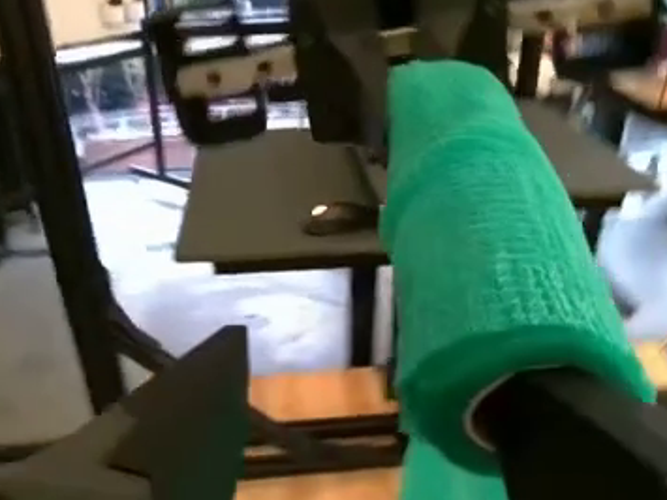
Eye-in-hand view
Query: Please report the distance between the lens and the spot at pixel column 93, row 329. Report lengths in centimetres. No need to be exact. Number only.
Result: 61
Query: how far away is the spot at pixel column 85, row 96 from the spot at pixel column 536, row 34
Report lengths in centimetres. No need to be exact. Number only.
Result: 346
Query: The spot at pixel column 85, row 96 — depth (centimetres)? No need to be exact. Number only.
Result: 328
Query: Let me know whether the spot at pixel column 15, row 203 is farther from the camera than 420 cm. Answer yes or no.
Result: no
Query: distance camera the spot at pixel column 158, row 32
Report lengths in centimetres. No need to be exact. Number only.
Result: 22
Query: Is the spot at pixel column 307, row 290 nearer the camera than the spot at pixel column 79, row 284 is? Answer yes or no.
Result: no
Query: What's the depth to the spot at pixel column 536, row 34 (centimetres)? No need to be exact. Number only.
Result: 23
